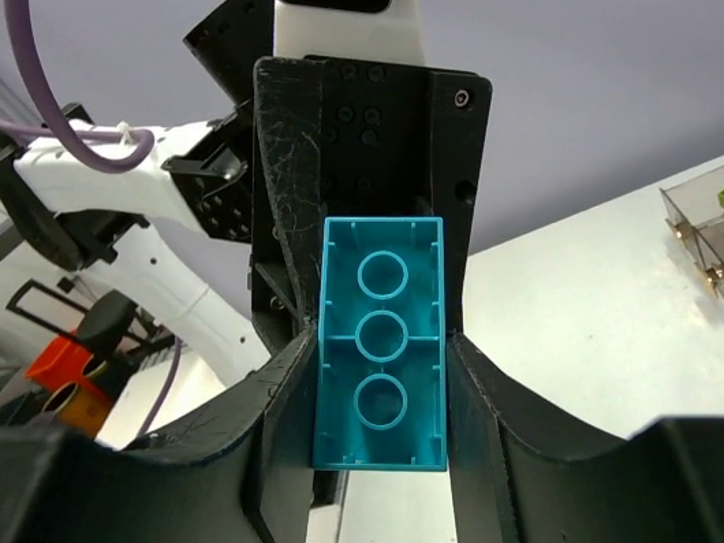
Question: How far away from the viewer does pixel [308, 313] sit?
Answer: Approx. 0.170 meters.

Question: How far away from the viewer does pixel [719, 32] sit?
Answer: Approx. 0.590 meters.

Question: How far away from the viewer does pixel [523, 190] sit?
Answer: Approx. 0.749 meters.

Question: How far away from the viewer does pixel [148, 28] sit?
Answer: Approx. 0.653 meters.

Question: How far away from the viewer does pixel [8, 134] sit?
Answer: Approx. 0.433 meters.

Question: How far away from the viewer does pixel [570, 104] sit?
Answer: Approx. 0.665 meters.

